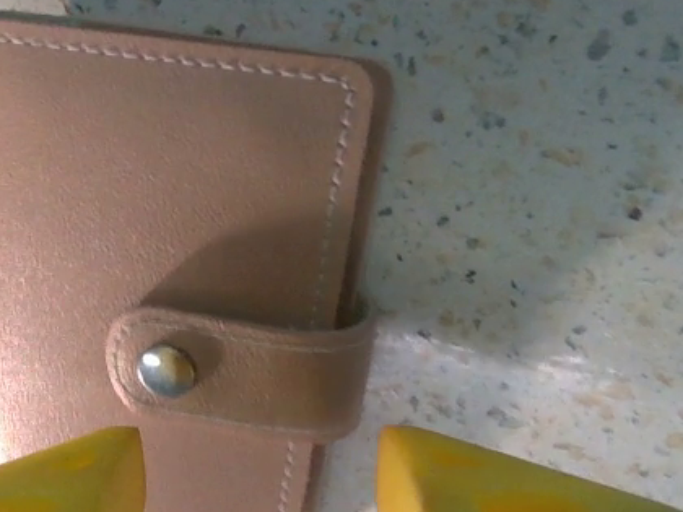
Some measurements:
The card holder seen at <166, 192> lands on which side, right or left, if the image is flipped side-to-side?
Right.

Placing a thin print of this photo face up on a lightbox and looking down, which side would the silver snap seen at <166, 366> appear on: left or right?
Left.

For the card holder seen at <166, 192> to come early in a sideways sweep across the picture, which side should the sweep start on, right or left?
Left.

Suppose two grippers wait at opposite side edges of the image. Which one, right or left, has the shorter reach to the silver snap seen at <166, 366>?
Left.

